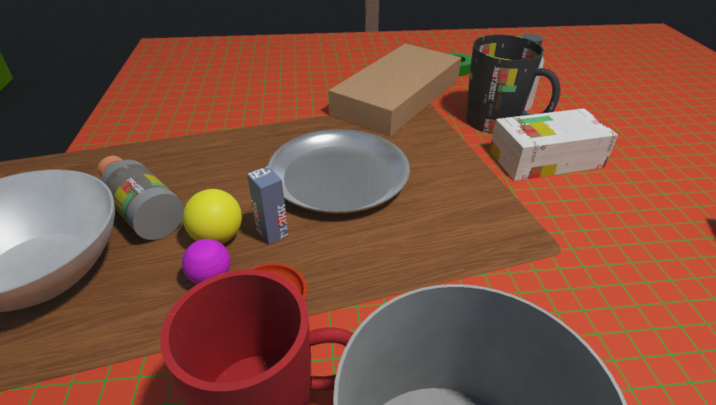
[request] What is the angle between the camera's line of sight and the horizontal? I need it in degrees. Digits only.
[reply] 39
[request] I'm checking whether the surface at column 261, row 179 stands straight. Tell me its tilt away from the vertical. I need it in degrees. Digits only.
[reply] 90
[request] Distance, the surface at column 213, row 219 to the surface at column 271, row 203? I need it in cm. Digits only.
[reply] 5.7
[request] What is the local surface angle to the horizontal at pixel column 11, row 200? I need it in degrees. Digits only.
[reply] 61
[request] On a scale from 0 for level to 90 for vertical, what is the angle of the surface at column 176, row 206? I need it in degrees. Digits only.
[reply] 90
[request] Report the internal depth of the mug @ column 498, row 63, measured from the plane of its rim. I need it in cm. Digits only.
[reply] 10.7
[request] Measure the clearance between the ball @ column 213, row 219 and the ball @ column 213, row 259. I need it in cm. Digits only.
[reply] 0.6
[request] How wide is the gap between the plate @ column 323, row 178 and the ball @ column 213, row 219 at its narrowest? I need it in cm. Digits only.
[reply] 5.0
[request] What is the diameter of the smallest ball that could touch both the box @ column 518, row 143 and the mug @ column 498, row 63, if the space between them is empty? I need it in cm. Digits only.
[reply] 0.7
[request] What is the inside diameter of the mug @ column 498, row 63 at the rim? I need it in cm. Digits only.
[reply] 8.7
